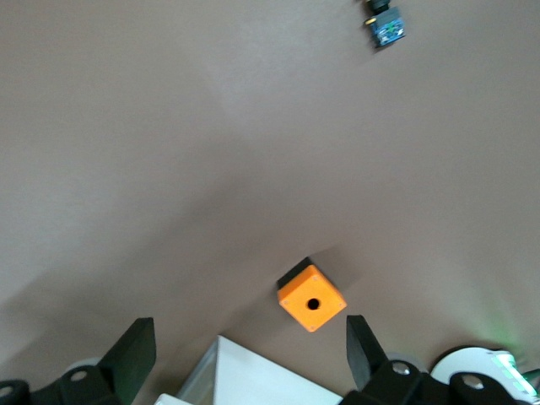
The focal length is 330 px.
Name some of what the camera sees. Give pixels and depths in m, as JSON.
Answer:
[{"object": "cabinet", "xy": [253, 380], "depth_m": 0.517}, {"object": "yellow-capped button", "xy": [312, 301], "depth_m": 0.512}]

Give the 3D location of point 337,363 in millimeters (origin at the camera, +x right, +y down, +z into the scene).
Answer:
(125, 301, 612)

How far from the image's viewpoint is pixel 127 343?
0.411 feet

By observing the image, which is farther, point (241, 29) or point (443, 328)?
point (443, 328)

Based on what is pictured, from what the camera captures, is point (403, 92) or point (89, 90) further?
point (403, 92)

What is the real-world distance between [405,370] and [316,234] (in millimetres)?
431

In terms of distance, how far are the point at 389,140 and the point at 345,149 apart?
0.069m

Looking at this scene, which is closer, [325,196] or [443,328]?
[325,196]

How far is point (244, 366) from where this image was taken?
1.742 feet

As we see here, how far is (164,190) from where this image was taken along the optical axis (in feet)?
1.618

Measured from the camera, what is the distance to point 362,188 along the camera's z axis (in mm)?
516

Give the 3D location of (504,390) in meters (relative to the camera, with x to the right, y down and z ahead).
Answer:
(0.069, 0.055, 0.096)

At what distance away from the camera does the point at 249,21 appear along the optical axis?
435 millimetres

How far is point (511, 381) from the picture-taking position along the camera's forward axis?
56.8 centimetres

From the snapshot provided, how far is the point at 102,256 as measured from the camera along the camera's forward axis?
515 millimetres

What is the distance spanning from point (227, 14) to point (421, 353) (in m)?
0.670

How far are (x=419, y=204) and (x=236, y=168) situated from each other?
11.89 inches

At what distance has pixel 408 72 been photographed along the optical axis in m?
0.470
